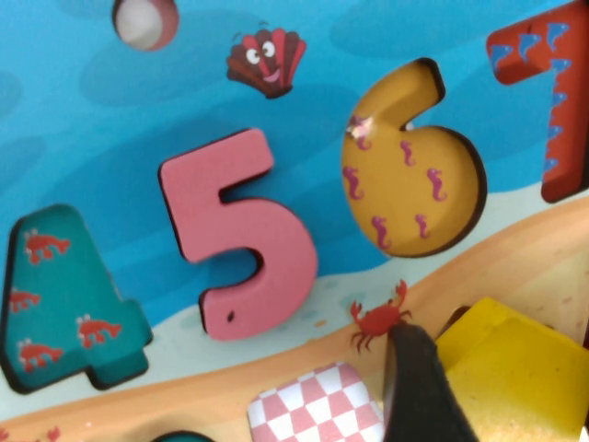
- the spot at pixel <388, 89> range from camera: 11.8 cm
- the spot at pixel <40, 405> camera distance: 11.5 cm
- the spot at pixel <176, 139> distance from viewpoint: 11.1 cm
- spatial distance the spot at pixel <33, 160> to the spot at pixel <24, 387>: 4.6 cm
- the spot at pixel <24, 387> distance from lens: 11.5 cm
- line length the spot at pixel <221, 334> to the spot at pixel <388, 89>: 6.1 cm
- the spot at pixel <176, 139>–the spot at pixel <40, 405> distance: 6.1 cm
